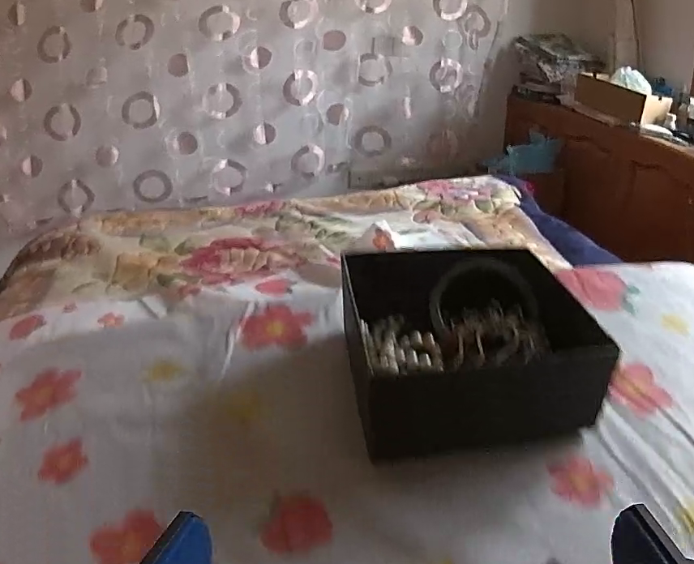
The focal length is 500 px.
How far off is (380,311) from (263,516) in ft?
0.529

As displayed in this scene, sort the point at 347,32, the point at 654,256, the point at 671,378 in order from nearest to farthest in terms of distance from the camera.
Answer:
the point at 671,378, the point at 654,256, the point at 347,32

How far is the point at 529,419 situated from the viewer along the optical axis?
0.764 feet

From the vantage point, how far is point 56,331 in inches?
31.42

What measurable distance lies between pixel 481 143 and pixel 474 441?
87.31 inches

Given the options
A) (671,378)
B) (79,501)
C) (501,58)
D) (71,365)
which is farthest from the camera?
(501,58)

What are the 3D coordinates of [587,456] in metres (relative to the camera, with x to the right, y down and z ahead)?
(0.128, 0.091, 0.232)

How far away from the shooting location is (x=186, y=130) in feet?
6.227

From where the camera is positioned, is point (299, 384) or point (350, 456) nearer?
point (350, 456)

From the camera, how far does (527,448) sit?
9.47 inches

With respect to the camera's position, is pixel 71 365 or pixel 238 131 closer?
pixel 71 365

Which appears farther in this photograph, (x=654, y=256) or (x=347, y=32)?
(x=347, y=32)

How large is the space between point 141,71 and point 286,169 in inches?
29.99

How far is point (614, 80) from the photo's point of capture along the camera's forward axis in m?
1.614

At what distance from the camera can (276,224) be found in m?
1.278

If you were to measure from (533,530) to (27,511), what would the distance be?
26.2cm

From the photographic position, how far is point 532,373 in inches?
8.54

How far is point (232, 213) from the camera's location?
1349mm

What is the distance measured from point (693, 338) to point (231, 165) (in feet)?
6.345

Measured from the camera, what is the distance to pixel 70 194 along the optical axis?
184.6 cm

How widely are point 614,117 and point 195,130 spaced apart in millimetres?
1620

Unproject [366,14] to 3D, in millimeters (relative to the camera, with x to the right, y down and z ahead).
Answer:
(43, -1121, 1867)

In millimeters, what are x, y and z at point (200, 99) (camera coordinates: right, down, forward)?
(-595, -747, 1857)
